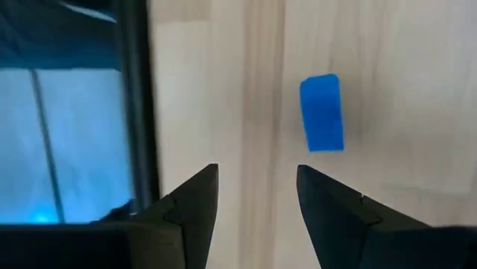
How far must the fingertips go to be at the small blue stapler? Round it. About 2 inches from the small blue stapler.
